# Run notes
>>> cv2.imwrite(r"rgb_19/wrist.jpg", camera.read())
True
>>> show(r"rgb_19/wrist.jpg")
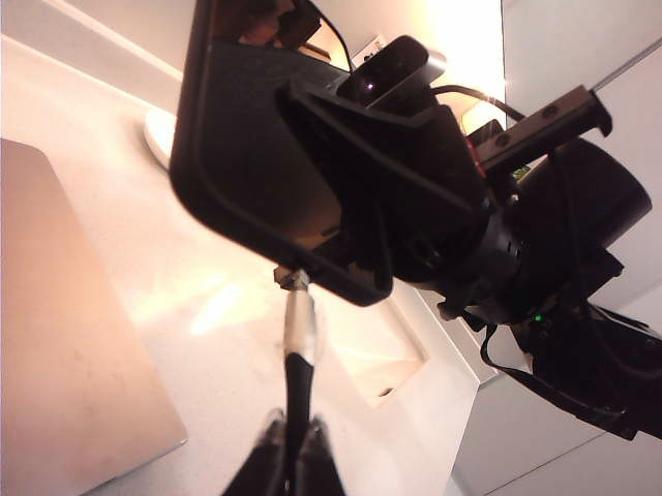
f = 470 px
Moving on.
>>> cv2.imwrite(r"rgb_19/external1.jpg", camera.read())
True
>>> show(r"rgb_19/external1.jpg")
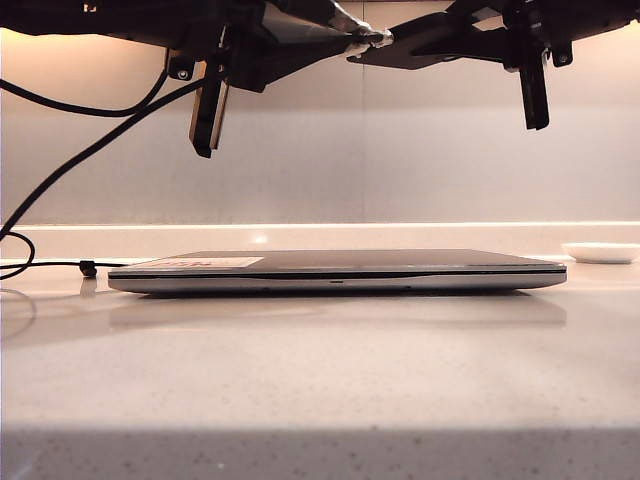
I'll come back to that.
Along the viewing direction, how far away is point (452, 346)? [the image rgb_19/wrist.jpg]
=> around 1.128 metres
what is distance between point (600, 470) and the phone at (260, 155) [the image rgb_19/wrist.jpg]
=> around 2.426 metres
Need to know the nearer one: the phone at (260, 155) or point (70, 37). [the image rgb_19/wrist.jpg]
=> the phone at (260, 155)
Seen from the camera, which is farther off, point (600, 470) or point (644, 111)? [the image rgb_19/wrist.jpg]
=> point (600, 470)
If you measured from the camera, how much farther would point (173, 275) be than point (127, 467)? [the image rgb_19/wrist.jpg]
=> around 0.172 metres
